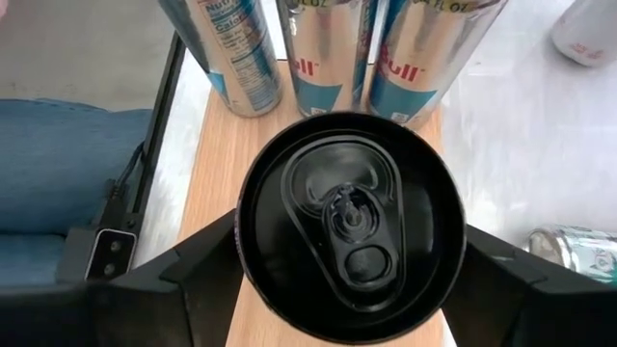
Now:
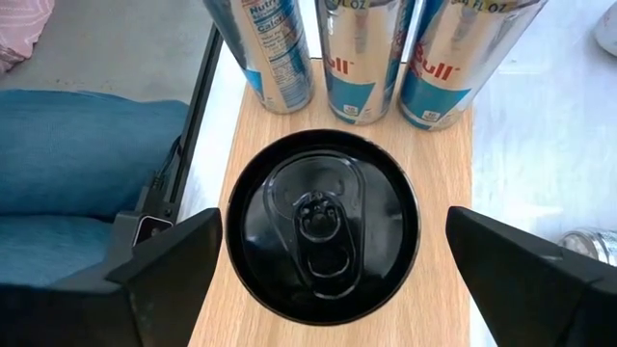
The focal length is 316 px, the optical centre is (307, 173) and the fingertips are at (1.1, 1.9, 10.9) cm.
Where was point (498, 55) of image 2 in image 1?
[463, 56]
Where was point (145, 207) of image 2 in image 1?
[103, 220]
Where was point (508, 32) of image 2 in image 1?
[471, 32]
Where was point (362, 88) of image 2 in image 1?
[329, 90]
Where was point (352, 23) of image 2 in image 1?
[314, 23]
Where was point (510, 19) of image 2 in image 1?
[472, 20]
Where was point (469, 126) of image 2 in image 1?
[438, 128]
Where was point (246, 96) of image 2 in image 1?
[211, 100]
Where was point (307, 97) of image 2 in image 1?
[274, 100]
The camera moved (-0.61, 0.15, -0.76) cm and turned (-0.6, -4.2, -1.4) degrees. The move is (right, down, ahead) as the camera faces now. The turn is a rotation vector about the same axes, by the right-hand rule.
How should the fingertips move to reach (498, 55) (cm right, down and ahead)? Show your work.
In image 1: (463, 56)
Lens distortion: small
With the camera's turn undone = (463, 56) rotated by (0.6, 4.2, 1.4) degrees = (497, 52)
Shift in y = 52 - 55 = -3 px, too small to triangulate
Depth: about 15.9 cm
Right of the camera = (x - centre x) * depth / focal length = (498 - 307) * 15.9 / 316 = 9.6 cm
Down from the camera = (y - centre y) * depth / focal length = (55 - 173) * 15.9 / 316 = -5.9 cm
From the fingertips = (right, down, depth) - fingertips = (9.6, -5.9, 15.9) - (1.1, 1.9, 10.9) = (8.5, -7.8, 5.0) cm
Between the fingers? no
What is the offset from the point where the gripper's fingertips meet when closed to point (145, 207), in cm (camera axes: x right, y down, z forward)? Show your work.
In image 1: (103, 220)
Lens distortion: small, but the parallax is too slight for a reliable depth
Depth: about 26.9 cm
Right of the camera: about -14.0 cm
Down from the camera: about 2.9 cm
From the fingertips = (right, down, depth) - fingertips = (-14.0, 2.9, 26.9) - (1.1, 1.9, 10.9) = (-15.1, 1.0, 16.0) cm
Between the fingers? no
